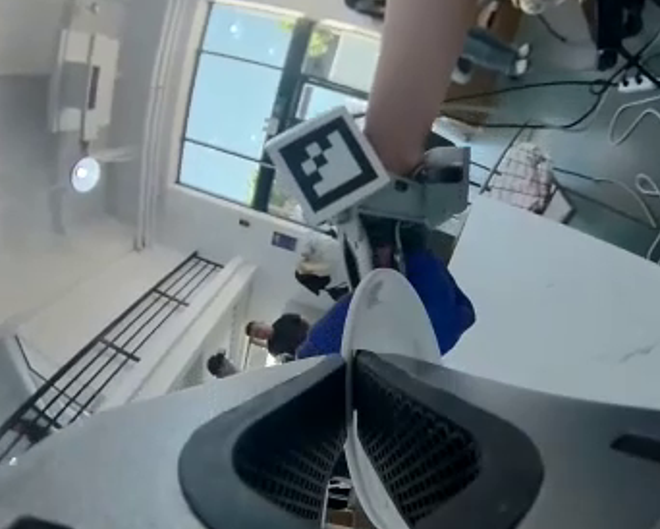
How far from the camera would you say the point at column 458, row 207 is? Report lengths in centimetres.
Approx. 23 cm

How far from the camera would you say the point at column 103, row 277 is? Report lengths in centimetres.
Approx. 441 cm

How far from the camera would you say the point at column 589, row 53 is? Report lengths in centimetres.
Approx. 110 cm

